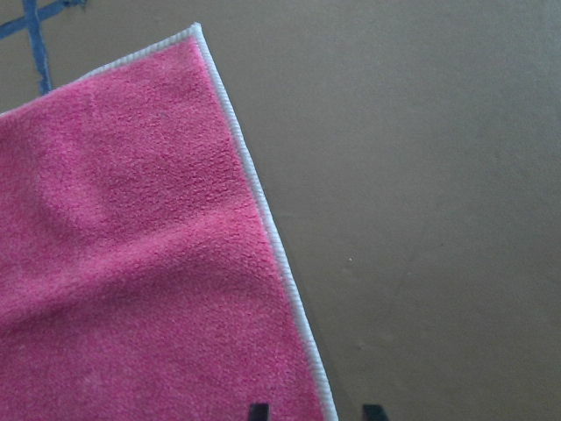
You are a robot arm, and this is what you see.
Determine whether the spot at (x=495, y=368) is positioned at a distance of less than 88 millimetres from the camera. no
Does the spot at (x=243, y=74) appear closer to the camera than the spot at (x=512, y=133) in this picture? no
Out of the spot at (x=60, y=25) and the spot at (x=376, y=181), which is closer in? the spot at (x=376, y=181)
